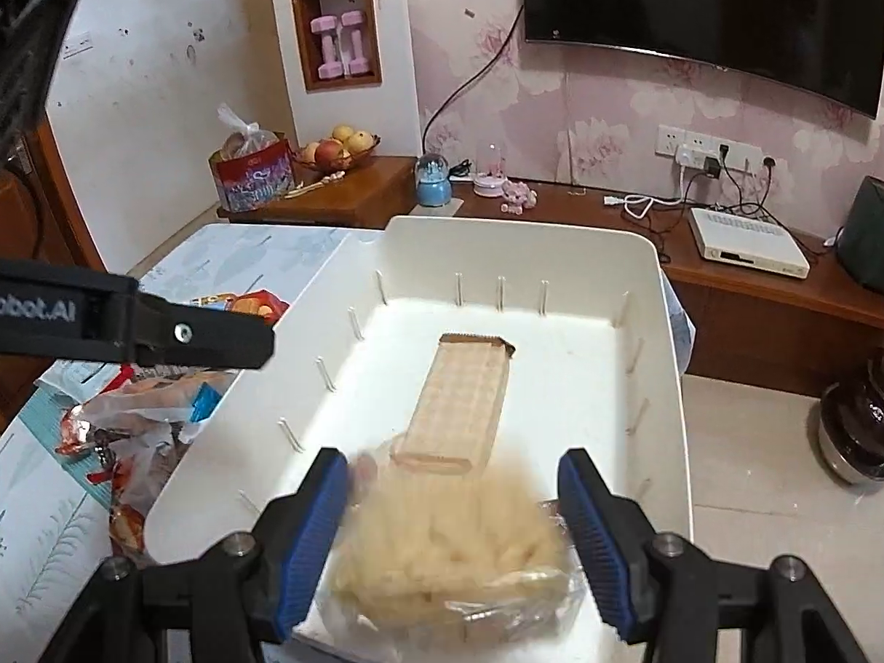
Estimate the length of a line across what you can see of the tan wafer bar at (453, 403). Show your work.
Real size ≈ 5.9 cm
Edges: (419, 395), (501, 414)
Size in the image = sqrt((501 - 419)^2 + (414 - 395)^2) = 84 px
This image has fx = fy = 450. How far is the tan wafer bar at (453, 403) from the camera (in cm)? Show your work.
Depth = focal length * real size / size in the image = 450 * 5.9 / 84 = 31.6 cm
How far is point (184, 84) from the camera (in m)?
1.752
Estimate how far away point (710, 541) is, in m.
0.805
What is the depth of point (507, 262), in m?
0.362
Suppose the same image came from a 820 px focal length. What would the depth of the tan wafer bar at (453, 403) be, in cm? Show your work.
Depth = focal length * real size / size in the image = 820 * 5.9 / 84 = 57.6 cm
